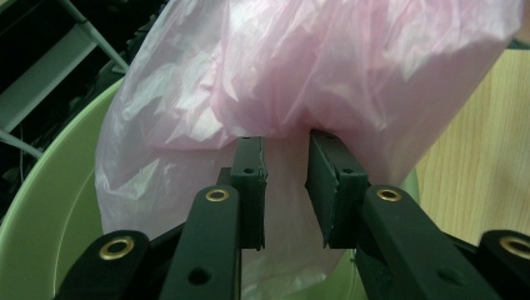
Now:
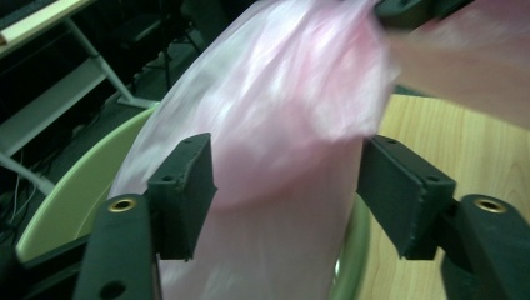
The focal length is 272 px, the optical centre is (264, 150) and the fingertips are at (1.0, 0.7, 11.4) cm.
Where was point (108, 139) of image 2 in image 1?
[92, 107]
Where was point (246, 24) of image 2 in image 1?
out of view
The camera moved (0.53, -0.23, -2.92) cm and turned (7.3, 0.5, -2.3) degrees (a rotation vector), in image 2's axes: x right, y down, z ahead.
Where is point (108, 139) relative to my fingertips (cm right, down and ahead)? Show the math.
In image 1: (92, 107)
Lens distortion: small
With the camera's turn undone = (92, 107) rotated by (-7.3, -0.5, 2.3) degrees = (92, 135)
Parallax in x = 92 − 108 = -16 px
Pixels from centre = 92 − 264 = -172 px
Depth = (focal length × move right − pixels from centre × move ahead) / parallax = (272 × 0.53 − (-172) × (-2.92)) / (-16) = (144.16 − 502.24) / (-16) = -358.08 / (-16) = 22.4 cm
Right of the camera ≈ -13.0 cm
Down from the camera ≈ -0.9 cm
From the fingertips = (right, down, depth) − fingertips = (-13.0, -0.9, 22.4) − (1.0, 0.7, 11.4) = (-14.0, -1.6, 11.0) cm
Would the fingertips close on that exact spot? no
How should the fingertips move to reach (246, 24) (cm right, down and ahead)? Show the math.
In image 1: out of view, so can't triangulate
Estimated depth ≈ 13.0 cm
Right of the camera = (x − centre x) × depth / focal length = (246 − 264) × 13.0 / 272 = -0.9 cm
Down from the camera = (y − centre y) × depth / focal length = (24 − 150) × 13.0 / 272 = -6.0 cm
From the fingertips = (right, down, depth) − fingertips = (-0.9, -6.0, 13.0) − (1.0, 0.7, 11.4) = (-1.9, -6.7, 1.6) cm
Would the fingertips close on that exact spot? no
